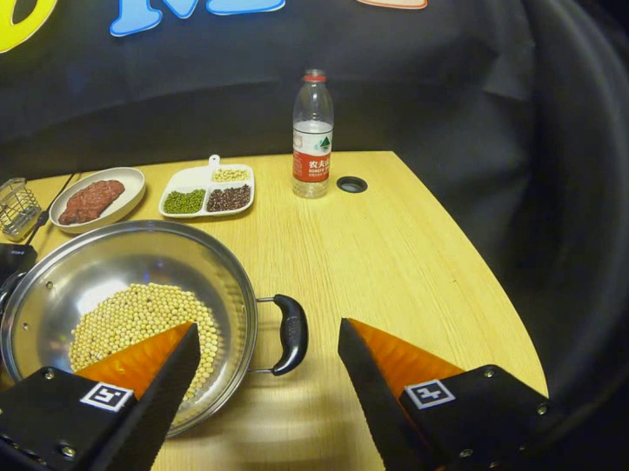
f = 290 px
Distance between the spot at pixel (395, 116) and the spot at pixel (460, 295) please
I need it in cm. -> About 43.7 centimeters, straight-line.
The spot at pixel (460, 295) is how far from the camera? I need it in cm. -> Roughly 30.2 centimeters.
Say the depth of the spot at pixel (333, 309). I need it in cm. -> Roughly 29.1 centimeters.
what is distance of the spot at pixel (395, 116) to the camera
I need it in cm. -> It's about 53.9 centimeters away.
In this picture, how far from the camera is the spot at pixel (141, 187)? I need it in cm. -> It's about 41.7 centimeters away.
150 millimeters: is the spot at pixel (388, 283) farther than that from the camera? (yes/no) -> Yes.
